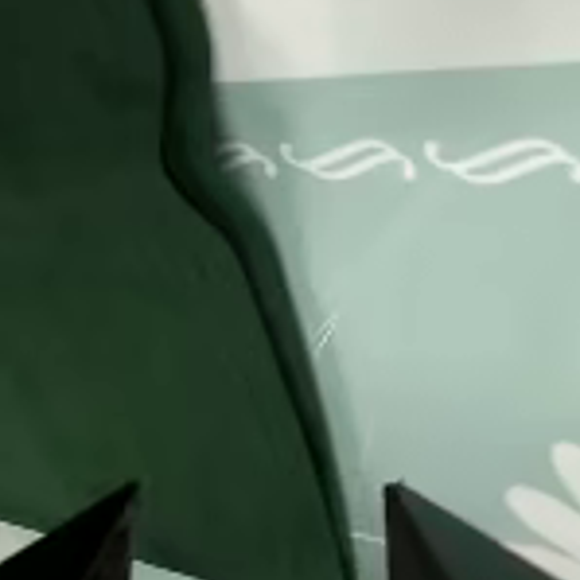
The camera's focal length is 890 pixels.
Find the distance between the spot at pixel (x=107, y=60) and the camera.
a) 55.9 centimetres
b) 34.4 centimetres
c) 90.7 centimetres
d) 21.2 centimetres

d

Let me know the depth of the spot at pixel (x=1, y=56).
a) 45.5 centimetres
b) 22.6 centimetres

b

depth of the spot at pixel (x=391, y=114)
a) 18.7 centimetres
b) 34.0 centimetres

a

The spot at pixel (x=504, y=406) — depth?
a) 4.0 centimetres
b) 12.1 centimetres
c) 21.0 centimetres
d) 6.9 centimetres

c

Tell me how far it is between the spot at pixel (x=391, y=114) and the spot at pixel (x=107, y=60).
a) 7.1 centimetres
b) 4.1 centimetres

a

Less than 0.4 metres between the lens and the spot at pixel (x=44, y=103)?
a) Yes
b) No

a

